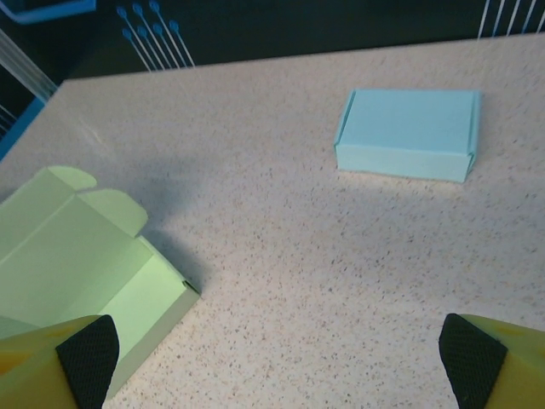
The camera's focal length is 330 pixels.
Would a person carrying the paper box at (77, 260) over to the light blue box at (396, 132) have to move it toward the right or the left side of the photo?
right

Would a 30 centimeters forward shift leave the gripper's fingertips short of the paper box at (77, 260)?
no

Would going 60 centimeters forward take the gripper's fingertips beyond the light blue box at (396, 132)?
yes

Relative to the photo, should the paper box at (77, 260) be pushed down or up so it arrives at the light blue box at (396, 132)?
up

